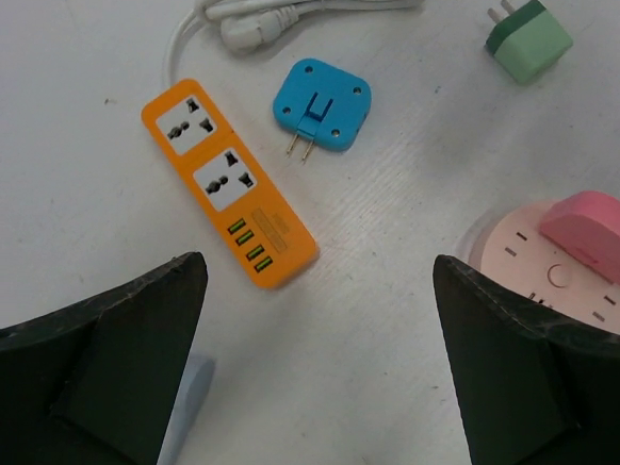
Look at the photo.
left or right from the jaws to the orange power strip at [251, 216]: left
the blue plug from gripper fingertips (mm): 187
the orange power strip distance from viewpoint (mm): 279
